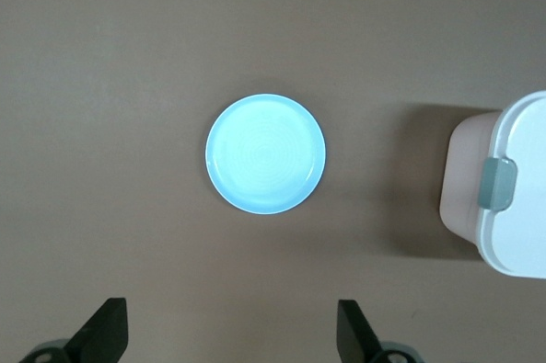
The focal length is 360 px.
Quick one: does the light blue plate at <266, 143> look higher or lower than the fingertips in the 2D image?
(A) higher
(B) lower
(A)

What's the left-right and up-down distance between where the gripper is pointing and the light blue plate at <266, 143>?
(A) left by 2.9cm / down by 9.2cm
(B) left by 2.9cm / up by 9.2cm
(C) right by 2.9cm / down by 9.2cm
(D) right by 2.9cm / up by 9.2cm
(D)

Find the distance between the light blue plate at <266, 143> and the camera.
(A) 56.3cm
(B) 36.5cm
(A)

